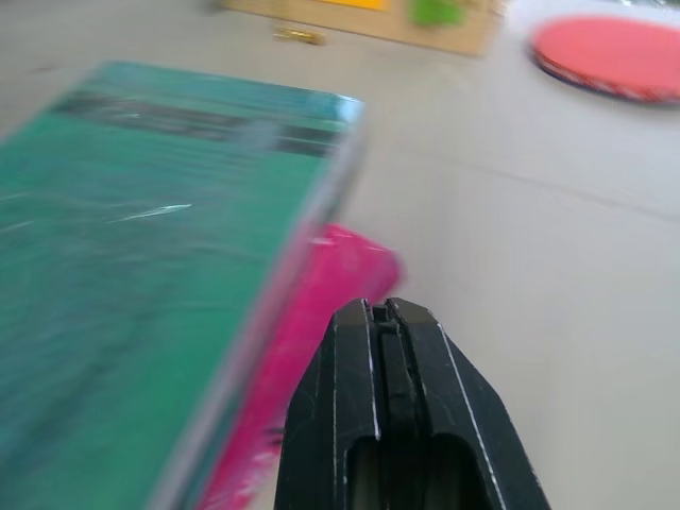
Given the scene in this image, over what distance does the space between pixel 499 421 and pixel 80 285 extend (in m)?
0.14

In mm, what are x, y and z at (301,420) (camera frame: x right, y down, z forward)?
(-5, 25, 63)

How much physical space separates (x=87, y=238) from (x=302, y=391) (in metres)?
0.13

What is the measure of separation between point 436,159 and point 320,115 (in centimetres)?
8.9

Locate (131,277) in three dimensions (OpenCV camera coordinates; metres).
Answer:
(-0.070, 0.008, 0.145)

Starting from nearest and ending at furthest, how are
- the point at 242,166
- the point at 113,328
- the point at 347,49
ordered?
1. the point at 113,328
2. the point at 242,166
3. the point at 347,49

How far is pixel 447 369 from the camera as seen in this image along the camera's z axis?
0.07 m

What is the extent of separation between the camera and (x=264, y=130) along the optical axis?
0.20 meters

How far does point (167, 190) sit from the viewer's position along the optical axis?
0.17 meters

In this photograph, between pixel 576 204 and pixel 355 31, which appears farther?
pixel 355 31

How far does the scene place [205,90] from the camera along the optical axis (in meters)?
0.22

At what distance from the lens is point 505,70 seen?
1.100ft

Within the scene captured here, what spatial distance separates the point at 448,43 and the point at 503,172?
0.16 meters

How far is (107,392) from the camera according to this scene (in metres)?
0.12

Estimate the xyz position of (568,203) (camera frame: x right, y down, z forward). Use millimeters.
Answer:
(137, -30, 243)

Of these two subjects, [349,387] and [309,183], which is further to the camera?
[309,183]

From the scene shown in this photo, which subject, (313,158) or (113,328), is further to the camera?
(313,158)

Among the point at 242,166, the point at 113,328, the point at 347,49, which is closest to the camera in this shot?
the point at 113,328

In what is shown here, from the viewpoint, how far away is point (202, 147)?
0.19m

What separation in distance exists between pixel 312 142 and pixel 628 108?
0.26 m

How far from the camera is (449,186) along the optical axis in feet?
0.81

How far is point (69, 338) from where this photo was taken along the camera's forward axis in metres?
0.13

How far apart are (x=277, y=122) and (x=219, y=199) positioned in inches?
2.34
